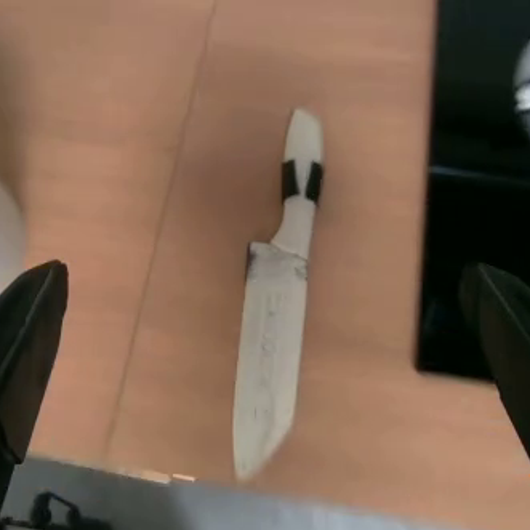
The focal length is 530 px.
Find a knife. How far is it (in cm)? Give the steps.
Pixel: (279, 258)
Edge pixels: (245, 291), (305, 298)
Size in the image = sqrt((305 - 245)**2 + (298 - 291)**2) = 60 px
Real size ~ 4.3 cm
Depth = focal length * real size / size in the image = 530 * 4.3 / 60 = 38.0 cm
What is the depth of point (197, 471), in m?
0.339
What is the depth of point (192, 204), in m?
0.411
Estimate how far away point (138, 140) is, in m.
0.434
